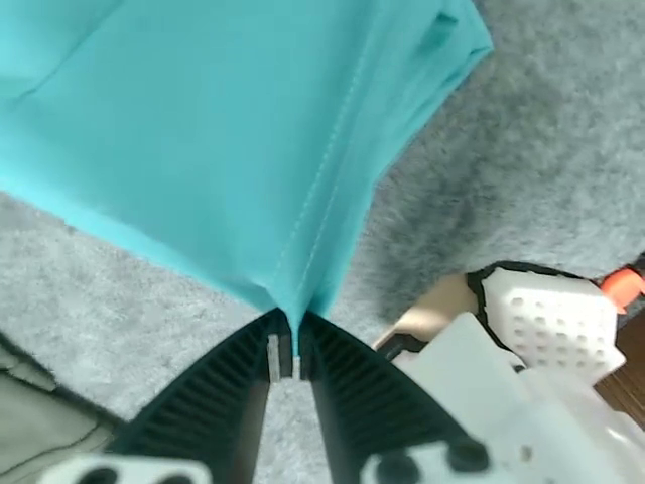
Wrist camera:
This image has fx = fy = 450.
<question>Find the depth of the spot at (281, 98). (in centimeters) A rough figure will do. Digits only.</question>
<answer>14</answer>
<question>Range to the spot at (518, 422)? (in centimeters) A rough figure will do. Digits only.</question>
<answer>13</answer>
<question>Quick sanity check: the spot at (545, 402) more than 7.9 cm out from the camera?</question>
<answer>yep</answer>
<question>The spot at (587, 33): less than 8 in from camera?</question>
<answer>yep</answer>
